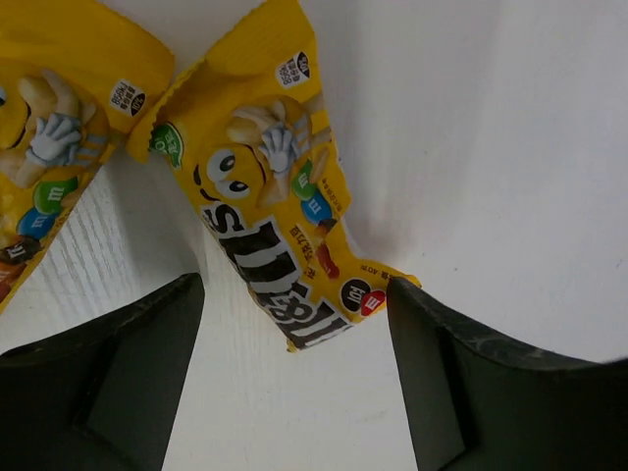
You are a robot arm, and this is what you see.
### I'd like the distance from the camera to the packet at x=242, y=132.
about 10 centimeters

